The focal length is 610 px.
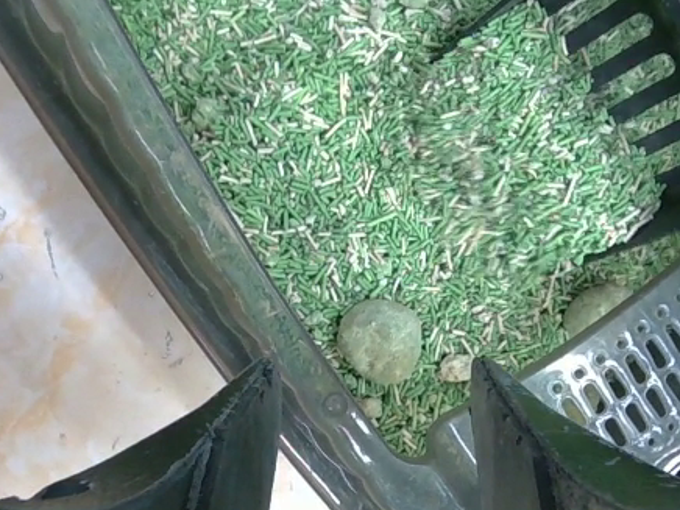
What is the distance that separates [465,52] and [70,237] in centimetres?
16.4

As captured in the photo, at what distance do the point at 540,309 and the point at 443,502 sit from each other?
10.0 centimetres

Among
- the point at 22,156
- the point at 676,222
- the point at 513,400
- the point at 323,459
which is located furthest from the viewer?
the point at 22,156

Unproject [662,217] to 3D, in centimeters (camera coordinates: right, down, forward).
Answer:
(11.8, -1.4, 21.8)

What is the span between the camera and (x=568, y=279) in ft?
0.81

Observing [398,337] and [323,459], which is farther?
[398,337]

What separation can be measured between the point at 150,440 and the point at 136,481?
0.062 feet

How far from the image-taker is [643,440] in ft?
0.71

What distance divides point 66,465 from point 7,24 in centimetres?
16.5

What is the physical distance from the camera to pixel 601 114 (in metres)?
0.22

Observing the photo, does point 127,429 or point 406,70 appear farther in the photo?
point 127,429

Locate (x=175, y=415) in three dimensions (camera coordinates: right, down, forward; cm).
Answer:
(-6.9, 6.7, 25.4)

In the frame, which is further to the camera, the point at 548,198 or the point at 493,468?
the point at 548,198

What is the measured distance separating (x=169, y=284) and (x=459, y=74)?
0.12 metres

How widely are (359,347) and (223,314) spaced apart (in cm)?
6.3

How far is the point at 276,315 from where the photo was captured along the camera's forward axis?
17.4cm

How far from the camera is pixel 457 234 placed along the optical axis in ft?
0.79

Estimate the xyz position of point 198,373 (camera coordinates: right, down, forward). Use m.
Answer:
(-0.059, 0.050, 0.255)

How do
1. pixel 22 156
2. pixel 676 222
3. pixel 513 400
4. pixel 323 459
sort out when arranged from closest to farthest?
pixel 513 400, pixel 323 459, pixel 676 222, pixel 22 156

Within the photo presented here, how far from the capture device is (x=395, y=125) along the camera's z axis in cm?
22.7

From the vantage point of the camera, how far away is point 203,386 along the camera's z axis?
25.6 centimetres

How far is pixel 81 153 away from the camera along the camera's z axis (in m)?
0.18

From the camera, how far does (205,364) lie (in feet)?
0.84
